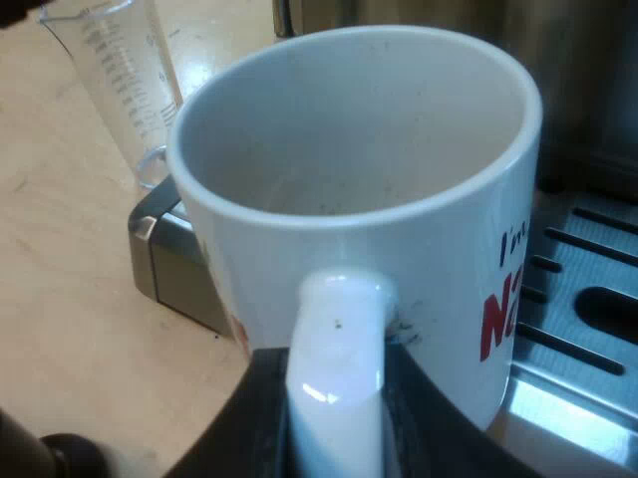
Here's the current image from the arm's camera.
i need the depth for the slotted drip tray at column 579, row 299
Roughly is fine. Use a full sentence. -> As far as I can tell, the slotted drip tray at column 579, row 299 is 22 centimetres from the camera.
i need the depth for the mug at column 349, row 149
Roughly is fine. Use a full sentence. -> As far as I can tell, the mug at column 349, row 149 is 18 centimetres from the camera.
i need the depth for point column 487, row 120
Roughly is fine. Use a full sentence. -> As far as I can tell, point column 487, row 120 is 15 centimetres from the camera.
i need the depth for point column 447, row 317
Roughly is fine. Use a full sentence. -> As far as I can tell, point column 447, row 317 is 13 centimetres from the camera.
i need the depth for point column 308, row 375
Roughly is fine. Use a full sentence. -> As far as I can tell, point column 308, row 375 is 9 centimetres from the camera.
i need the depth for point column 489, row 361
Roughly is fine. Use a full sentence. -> As far as I can tell, point column 489, row 361 is 16 centimetres from the camera.
